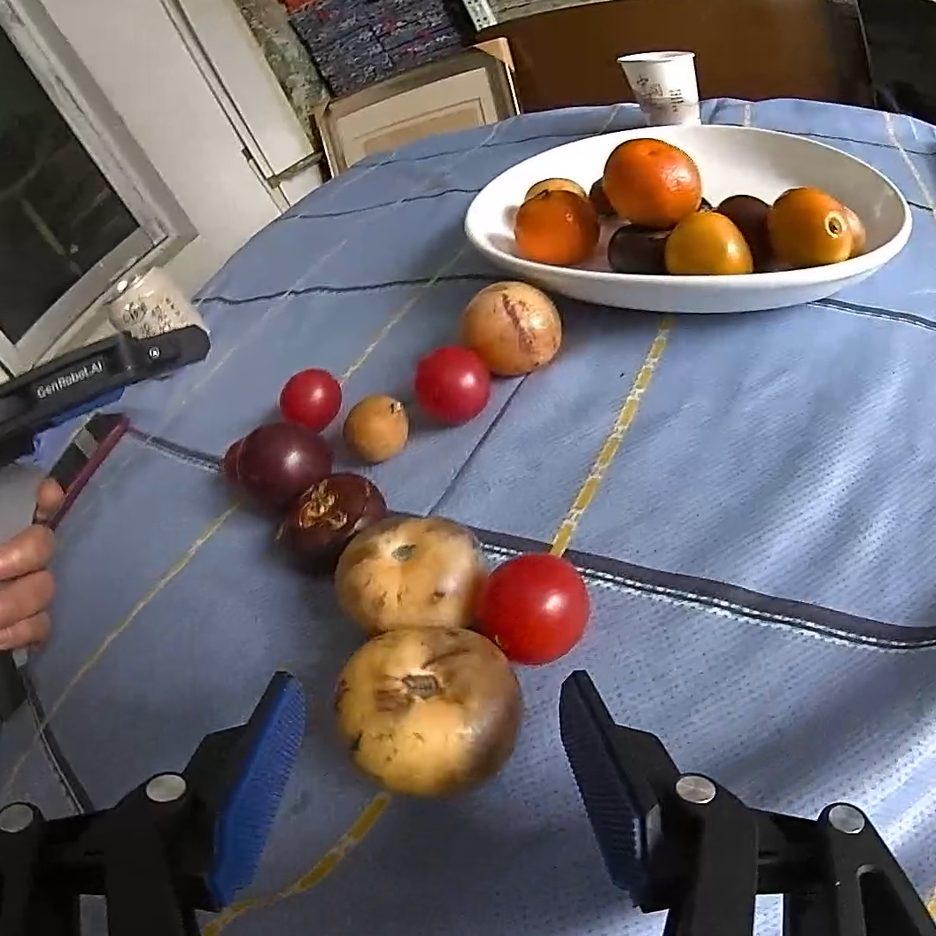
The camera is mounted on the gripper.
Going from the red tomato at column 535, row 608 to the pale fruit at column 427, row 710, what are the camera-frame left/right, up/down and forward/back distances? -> 2.7 centimeters left, 2.0 centimeters down, 1.8 centimeters back
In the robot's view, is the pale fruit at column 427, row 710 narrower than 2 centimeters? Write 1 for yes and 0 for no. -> 0
